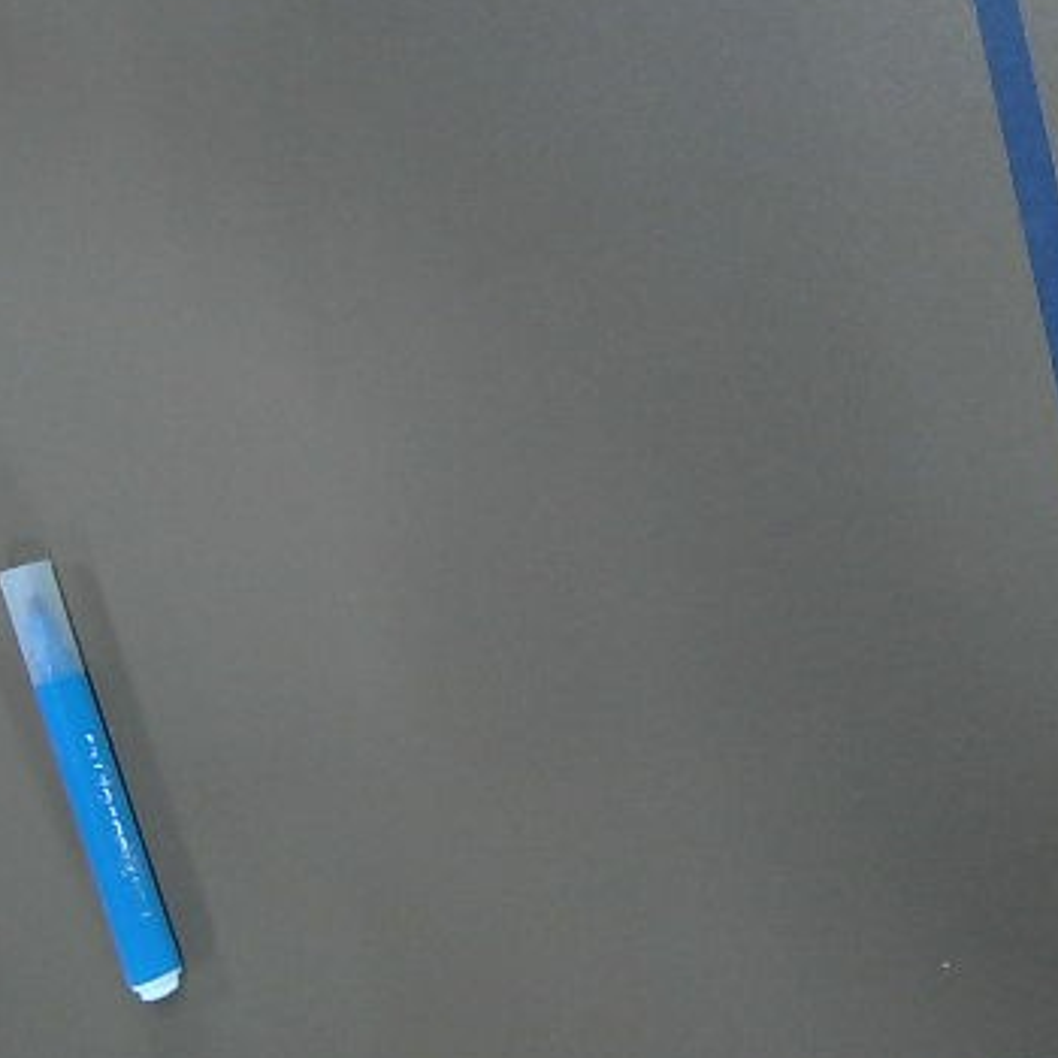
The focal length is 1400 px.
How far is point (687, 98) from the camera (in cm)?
36.5
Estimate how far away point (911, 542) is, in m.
0.355
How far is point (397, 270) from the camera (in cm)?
38.9
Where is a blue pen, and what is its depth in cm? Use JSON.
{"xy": [83, 748], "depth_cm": 41.1}
